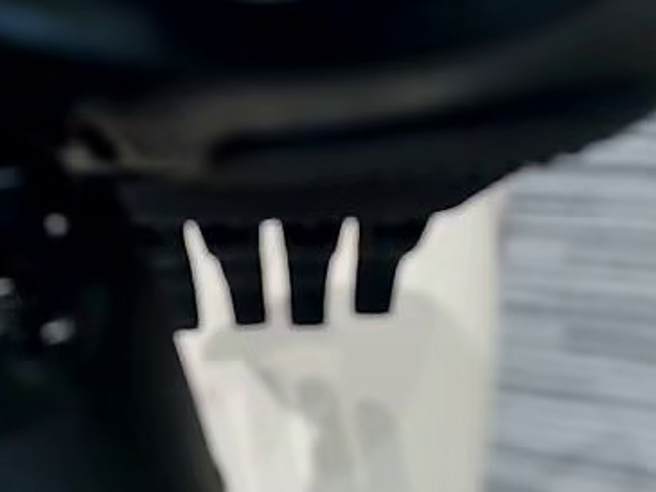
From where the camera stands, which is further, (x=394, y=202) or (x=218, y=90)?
(x=394, y=202)

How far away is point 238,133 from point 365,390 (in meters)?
0.20

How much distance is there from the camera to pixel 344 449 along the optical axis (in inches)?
9.20

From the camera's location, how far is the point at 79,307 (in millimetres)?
77

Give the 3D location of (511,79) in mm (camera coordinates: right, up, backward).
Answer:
(18, 16, -58)

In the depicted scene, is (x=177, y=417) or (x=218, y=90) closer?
(x=218, y=90)

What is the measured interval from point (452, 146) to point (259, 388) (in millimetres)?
200

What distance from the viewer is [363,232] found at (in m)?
0.12

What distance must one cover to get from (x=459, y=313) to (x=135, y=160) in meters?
0.25

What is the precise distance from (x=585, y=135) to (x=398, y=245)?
0.06 m

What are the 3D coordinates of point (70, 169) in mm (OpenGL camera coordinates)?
(-33, 10, -70)

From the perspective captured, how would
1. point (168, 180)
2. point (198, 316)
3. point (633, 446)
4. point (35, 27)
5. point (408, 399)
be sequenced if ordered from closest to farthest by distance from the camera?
point (35, 27), point (168, 180), point (198, 316), point (408, 399), point (633, 446)

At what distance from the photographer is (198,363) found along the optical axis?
251 mm

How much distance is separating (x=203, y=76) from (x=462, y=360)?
25.8 centimetres

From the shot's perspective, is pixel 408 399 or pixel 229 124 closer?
pixel 229 124

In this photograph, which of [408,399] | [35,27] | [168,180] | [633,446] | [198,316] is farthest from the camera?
[633,446]

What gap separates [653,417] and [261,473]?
0.53 metres

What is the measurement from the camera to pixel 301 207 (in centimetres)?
7.9

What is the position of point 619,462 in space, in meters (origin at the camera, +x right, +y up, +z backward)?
(0.308, -0.229, -0.564)

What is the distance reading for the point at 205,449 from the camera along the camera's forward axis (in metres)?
0.10

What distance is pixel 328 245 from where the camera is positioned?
0.385 ft

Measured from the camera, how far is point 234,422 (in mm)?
237

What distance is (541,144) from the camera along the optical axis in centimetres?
6.7
